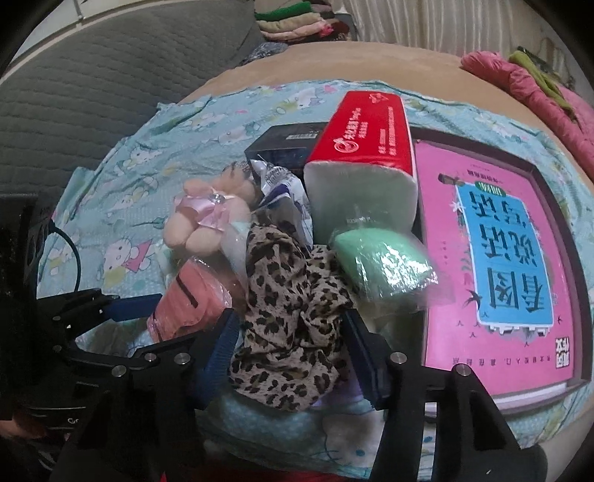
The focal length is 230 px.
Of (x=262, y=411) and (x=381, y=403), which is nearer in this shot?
(x=381, y=403)

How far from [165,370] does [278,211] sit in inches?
3.78

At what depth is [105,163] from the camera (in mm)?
405

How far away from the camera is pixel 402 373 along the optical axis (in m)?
0.063

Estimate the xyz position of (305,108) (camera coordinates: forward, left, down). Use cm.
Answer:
(38.2, -2.5, -28.2)

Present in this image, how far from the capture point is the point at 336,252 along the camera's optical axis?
133 mm

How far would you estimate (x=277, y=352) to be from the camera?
0.332 feet

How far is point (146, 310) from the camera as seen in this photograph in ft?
0.534

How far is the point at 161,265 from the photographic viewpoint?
0.598ft

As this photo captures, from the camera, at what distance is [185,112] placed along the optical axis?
0.486 meters

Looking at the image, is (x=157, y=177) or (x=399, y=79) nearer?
(x=157, y=177)

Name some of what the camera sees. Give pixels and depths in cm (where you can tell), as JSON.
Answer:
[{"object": "leopard-print cloth", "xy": [286, 315], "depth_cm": 10.2}, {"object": "green wrapped pack", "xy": [382, 259], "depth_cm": 11.3}, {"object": "large pink book", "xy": [501, 259]}, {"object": "mask pack", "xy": [185, 307], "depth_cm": 13.5}, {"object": "red tissue pack", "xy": [371, 141], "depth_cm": 13.6}]

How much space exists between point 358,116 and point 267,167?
9.2 cm

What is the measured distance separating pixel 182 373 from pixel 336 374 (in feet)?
0.242

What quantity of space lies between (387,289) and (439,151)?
237 millimetres

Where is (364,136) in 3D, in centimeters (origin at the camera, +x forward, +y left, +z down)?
(14.1, -5.0, -8.3)

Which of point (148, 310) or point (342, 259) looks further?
point (148, 310)

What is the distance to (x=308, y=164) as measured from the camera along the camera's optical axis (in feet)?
0.445
